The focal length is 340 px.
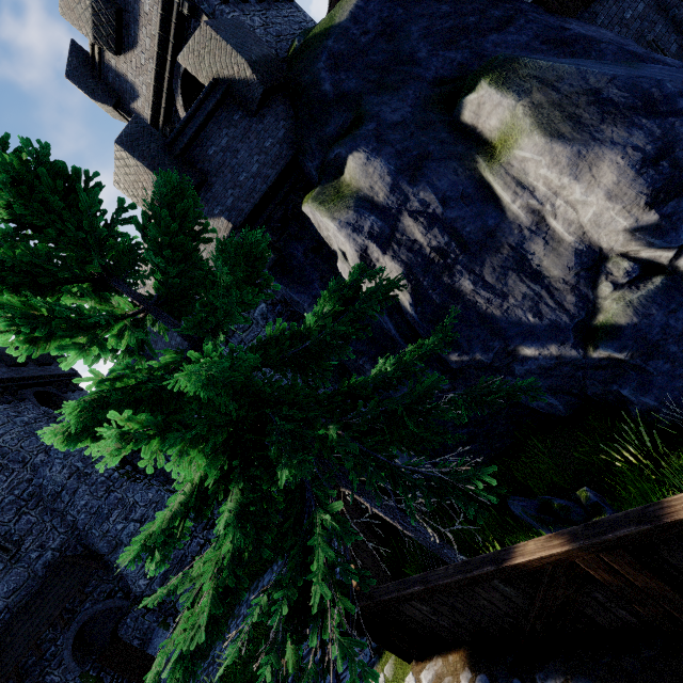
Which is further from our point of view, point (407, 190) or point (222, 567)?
point (407, 190)

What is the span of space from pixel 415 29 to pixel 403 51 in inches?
25.8

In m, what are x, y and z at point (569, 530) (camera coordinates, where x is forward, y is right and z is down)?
(2.76, 1.84, 1.53)

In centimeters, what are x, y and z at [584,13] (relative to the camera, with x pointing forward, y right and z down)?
(893, 635, -858)

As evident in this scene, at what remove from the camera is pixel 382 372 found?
573cm

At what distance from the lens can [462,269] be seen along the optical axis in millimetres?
6672

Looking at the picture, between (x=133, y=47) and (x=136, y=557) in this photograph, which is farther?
(x=133, y=47)

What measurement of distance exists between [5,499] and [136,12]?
18886 mm

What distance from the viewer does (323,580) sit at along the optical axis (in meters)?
3.79

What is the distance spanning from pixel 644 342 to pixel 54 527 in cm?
2121

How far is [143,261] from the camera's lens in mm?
5719

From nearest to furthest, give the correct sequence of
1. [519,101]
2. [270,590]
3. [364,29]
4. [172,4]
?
1. [270,590]
2. [519,101]
3. [364,29]
4. [172,4]

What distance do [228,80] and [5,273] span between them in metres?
7.15

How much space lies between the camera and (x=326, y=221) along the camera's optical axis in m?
7.73

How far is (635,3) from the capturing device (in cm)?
941

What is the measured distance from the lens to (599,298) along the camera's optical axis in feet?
19.3

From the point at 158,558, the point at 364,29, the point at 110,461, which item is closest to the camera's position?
the point at 110,461

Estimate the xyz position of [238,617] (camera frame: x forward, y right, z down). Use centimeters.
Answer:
(1272, -384, 1027)

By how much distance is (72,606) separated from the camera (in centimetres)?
1478

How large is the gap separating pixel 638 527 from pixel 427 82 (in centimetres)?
874

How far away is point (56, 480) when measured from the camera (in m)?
14.6

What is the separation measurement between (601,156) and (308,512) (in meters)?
7.11

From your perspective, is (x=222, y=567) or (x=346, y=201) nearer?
(x=222, y=567)
